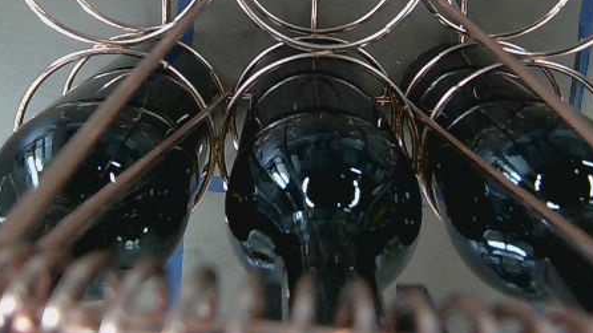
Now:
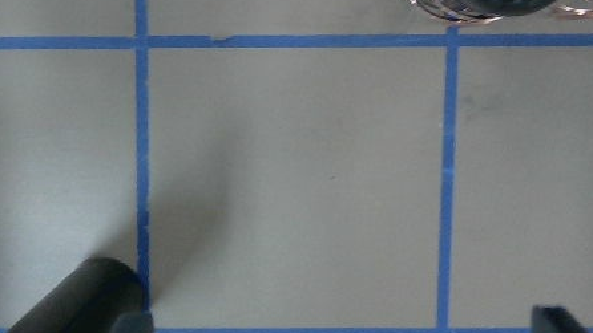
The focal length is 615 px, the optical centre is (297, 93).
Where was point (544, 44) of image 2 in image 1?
hidden
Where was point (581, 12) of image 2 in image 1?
hidden
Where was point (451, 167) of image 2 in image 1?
hidden
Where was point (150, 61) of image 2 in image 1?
out of view
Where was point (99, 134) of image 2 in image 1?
out of view
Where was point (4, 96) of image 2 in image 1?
out of view
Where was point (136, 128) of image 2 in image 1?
out of view
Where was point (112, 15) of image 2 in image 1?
out of view
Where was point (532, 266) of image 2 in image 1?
out of view
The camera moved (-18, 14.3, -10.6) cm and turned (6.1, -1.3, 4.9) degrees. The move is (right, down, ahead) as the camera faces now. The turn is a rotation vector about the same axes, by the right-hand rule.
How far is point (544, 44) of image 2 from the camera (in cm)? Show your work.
Same point in image 1: hidden, so can't triangulate
Depth by eye: about 48.1 cm
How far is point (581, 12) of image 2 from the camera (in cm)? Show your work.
Same point in image 1: hidden, so can't triangulate
Depth by eye: about 47.3 cm
